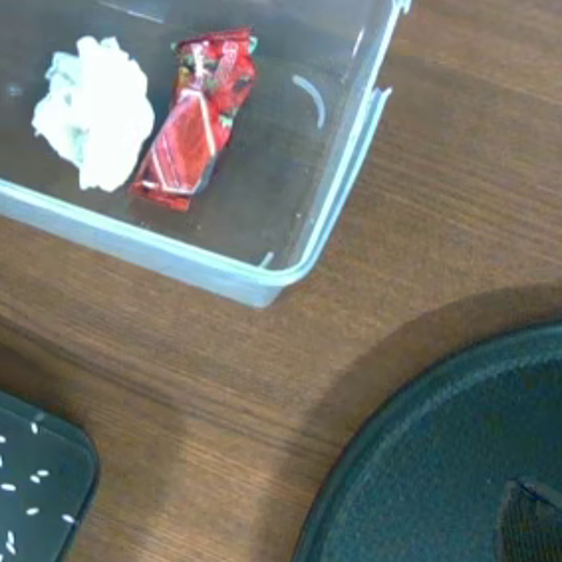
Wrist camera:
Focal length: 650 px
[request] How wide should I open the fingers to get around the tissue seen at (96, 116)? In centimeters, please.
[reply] 6.9
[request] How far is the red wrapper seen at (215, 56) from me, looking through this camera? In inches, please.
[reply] 15.5
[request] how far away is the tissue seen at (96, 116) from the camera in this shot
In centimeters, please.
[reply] 37.3
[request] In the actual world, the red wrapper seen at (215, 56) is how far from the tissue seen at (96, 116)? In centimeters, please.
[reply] 8.4
